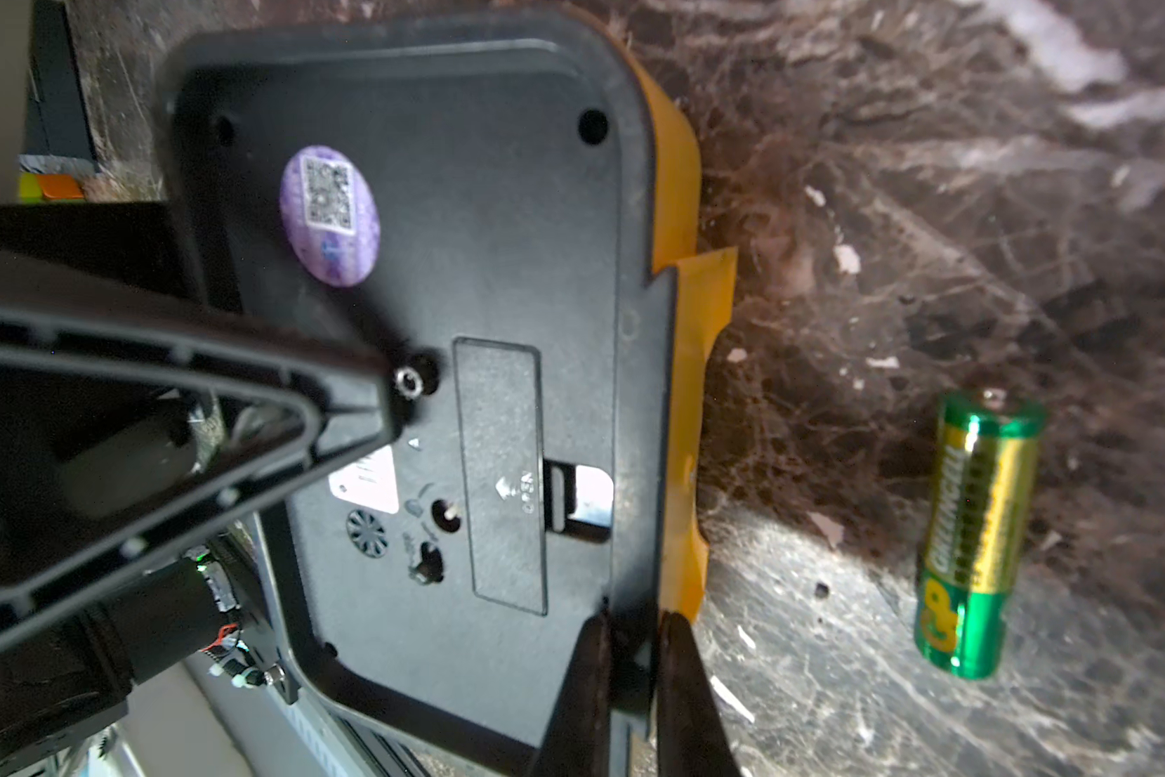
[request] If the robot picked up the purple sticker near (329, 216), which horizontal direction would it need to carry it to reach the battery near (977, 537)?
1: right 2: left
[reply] 1
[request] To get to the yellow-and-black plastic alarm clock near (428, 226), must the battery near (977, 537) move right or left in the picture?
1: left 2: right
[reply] 1
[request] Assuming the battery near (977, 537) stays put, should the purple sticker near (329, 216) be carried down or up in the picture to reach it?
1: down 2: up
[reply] 1
